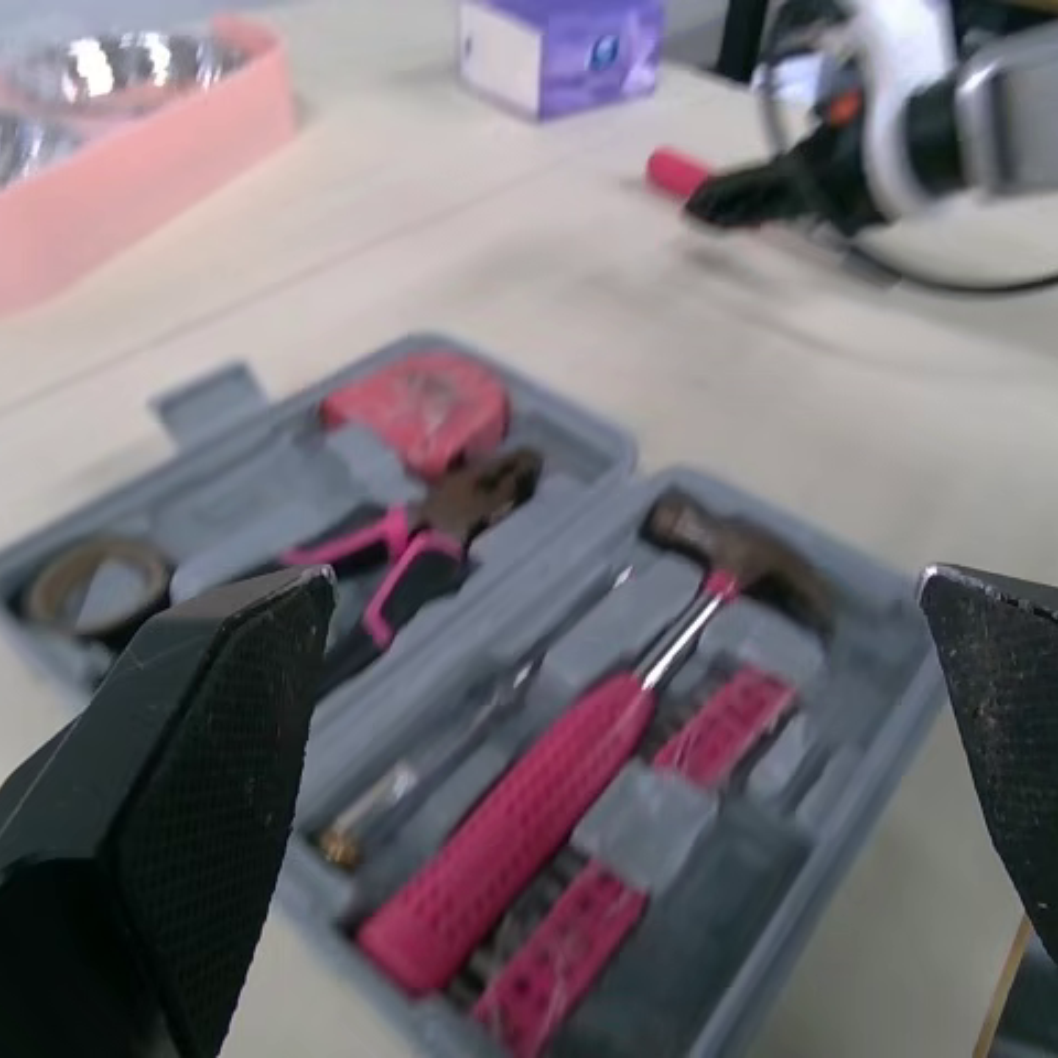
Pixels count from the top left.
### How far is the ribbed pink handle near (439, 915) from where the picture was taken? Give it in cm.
19.4 cm

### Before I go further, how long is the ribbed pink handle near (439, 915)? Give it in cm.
10.0 cm

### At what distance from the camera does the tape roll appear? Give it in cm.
26.0 cm

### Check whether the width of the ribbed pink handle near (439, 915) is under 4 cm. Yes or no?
Yes

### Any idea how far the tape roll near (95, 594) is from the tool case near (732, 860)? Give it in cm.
19.9 cm

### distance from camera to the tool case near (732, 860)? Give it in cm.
21.3 cm

